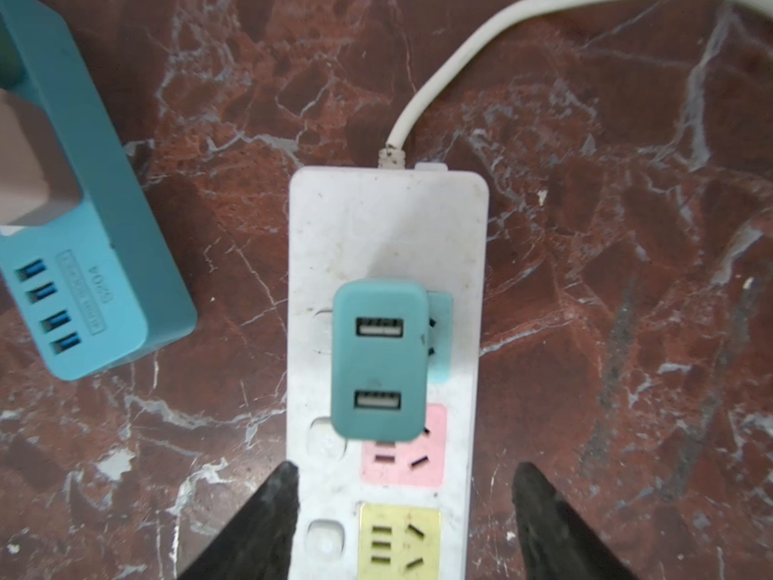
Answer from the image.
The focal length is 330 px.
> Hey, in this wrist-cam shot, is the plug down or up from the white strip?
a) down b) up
a) down
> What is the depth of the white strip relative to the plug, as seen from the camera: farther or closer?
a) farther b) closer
a) farther
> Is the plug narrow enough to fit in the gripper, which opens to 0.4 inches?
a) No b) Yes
a) No
